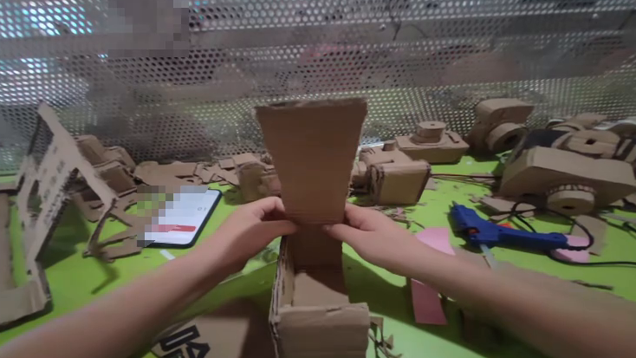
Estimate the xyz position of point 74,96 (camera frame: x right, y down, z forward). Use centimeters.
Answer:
(-42.0, -18.6, 47.2)

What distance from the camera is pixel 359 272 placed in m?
0.311

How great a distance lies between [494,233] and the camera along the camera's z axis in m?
0.358

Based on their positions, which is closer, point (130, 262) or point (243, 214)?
point (243, 214)

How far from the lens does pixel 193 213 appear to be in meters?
0.404

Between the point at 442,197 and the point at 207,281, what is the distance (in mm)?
416

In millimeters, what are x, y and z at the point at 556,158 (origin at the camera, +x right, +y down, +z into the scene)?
(333, -30, 445)

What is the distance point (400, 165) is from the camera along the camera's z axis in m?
0.402

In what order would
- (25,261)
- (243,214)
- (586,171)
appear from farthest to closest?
(586,171) > (25,261) > (243,214)

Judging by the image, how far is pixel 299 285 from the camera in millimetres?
274

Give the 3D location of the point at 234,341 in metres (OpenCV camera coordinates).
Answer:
(-0.078, 0.201, 0.214)

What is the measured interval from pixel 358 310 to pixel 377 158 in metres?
0.353

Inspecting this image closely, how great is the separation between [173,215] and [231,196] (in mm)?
110

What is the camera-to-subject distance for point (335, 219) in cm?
27.2

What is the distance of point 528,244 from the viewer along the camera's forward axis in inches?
13.96

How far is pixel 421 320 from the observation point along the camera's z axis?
25.0 centimetres

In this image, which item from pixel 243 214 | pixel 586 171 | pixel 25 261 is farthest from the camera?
pixel 586 171

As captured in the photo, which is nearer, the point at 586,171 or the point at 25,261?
the point at 25,261

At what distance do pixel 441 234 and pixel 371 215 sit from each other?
0.160 meters

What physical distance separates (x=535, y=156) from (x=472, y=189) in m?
0.102

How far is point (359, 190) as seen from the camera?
1.615 feet

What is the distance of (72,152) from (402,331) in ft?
1.467
